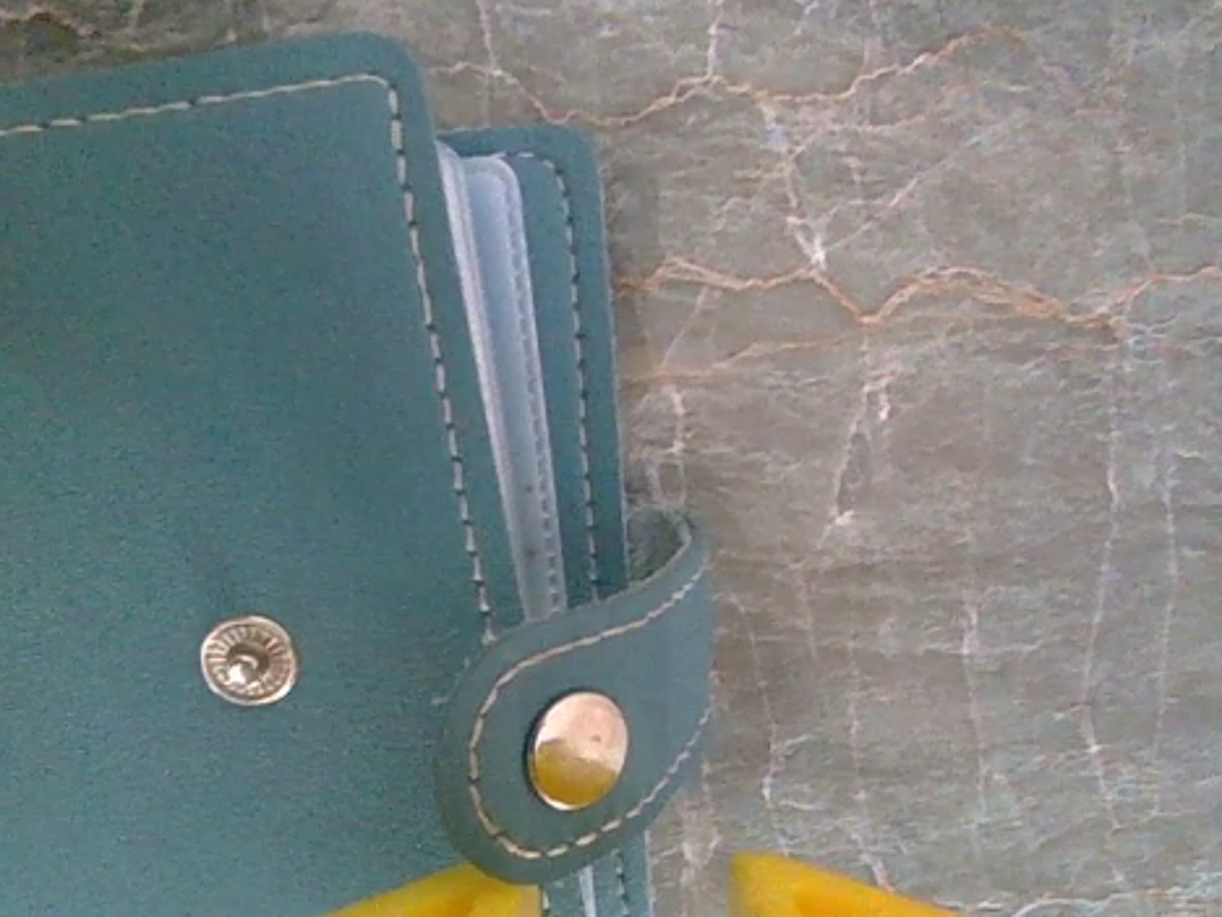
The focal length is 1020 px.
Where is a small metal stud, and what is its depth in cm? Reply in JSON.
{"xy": [578, 748], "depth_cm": 8.7}
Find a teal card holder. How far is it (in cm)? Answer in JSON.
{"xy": [165, 382], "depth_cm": 8.8}
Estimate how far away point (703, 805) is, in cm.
12.9
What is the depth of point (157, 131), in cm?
8.4
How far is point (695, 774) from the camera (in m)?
0.128
